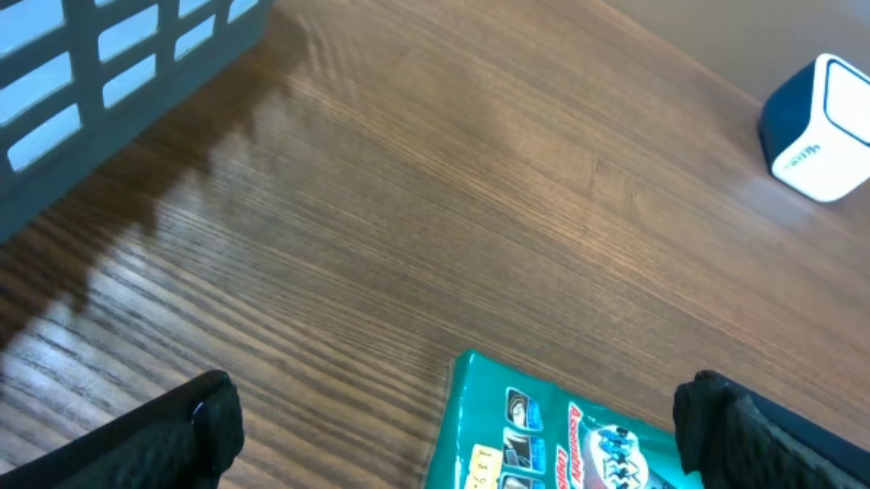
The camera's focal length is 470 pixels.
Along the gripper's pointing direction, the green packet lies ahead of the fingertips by 2.6 in.
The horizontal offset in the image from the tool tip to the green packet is 1.1 in to the right.
